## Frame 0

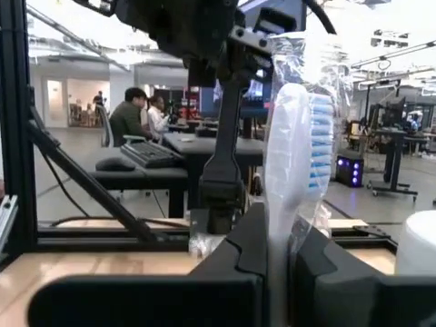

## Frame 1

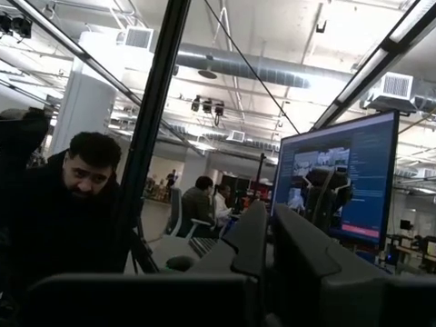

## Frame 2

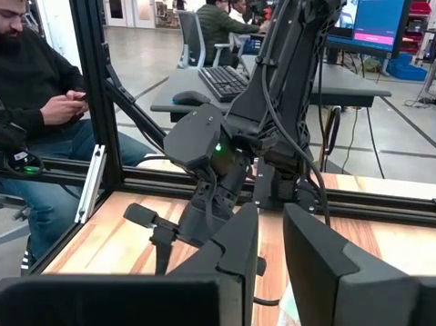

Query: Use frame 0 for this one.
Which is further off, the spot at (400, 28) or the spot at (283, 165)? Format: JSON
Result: {"result": "spot at (400, 28)"}
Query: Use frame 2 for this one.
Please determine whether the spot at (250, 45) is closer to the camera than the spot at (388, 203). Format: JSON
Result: {"result": false}
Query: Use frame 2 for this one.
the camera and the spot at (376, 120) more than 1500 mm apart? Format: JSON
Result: {"result": true}
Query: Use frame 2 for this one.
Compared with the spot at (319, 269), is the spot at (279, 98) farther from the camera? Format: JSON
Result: {"result": true}
